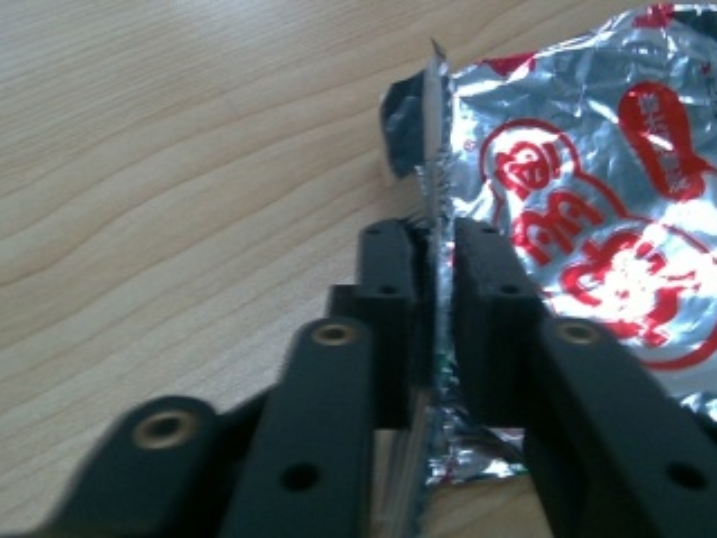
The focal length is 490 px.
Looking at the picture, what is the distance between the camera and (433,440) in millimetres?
84

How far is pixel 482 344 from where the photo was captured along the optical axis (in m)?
0.075

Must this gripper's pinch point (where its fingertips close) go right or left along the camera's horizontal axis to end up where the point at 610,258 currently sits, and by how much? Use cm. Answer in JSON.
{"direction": "right", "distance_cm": 4.0}

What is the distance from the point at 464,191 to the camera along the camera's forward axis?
0.339ft

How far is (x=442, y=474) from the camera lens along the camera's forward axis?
8.5cm

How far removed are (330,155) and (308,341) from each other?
7.6 centimetres

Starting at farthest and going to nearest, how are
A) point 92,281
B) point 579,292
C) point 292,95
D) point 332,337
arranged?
point 292,95 > point 92,281 > point 579,292 > point 332,337

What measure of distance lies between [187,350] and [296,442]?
0.222 ft

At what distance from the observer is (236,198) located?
131 mm

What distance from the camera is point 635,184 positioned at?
0.331 ft

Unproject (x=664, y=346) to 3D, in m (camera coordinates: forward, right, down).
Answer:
(0.091, 0.060, 0.015)

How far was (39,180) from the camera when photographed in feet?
0.454

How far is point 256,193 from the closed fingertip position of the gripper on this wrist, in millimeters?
49

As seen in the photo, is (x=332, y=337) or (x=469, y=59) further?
(x=469, y=59)

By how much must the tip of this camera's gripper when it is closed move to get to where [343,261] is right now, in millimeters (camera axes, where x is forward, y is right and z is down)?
(14, -17, 3)

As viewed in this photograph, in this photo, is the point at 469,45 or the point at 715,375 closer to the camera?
the point at 715,375

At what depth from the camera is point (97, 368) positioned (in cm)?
11.4

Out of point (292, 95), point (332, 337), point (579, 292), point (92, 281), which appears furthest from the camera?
point (292, 95)

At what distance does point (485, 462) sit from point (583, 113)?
0.252ft

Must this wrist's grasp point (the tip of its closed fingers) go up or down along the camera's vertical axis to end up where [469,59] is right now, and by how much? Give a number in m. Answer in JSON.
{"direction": "up", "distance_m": 0.061}

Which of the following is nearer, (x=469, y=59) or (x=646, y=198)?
(x=646, y=198)

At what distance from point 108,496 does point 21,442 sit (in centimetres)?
7.4

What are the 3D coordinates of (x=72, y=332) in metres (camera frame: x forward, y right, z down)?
(0.118, -0.066, 0.015)

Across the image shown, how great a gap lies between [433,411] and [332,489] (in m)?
0.040

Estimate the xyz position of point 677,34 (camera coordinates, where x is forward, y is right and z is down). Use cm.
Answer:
(11.1, 7.7, -5.7)

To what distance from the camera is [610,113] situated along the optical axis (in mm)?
103

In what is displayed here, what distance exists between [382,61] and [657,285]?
103 mm
